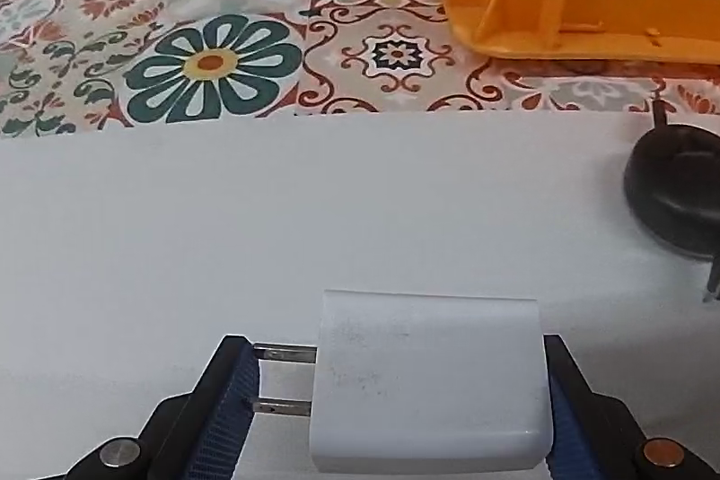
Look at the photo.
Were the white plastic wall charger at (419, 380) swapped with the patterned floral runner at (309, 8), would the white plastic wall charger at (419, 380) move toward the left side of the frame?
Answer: Yes.
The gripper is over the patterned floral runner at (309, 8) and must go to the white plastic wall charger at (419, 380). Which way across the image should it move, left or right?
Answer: Right.
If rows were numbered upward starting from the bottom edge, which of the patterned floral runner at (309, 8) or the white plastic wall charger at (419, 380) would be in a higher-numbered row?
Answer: The patterned floral runner.
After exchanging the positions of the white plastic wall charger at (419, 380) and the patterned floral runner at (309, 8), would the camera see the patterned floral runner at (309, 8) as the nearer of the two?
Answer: Yes.
